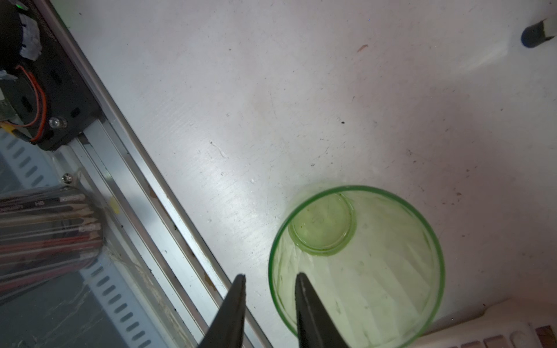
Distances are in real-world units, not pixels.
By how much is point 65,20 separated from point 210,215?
0.229 metres

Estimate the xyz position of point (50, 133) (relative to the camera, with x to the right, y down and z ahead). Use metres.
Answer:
(-0.211, -0.036, 0.189)

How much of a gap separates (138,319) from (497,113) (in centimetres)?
38.3

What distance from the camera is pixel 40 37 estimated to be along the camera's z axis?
7.27 inches

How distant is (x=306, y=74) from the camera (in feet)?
0.576

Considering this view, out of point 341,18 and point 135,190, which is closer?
point 341,18

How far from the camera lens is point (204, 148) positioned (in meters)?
0.189

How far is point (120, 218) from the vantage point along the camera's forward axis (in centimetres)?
20.0

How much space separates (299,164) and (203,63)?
0.414 feet

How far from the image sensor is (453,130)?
0.169 metres

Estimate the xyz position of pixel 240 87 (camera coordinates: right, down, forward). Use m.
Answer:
(-0.025, -0.075, 0.181)

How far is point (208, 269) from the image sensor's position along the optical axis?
197mm

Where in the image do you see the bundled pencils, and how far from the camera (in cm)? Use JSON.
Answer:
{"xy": [38, 204], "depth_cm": 16.4}

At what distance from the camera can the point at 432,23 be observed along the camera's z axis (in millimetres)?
164

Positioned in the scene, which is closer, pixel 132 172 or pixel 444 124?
pixel 444 124

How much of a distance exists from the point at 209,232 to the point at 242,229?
3.4 cm

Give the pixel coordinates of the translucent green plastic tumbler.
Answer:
(361,271)

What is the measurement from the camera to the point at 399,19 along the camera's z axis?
0.166 meters
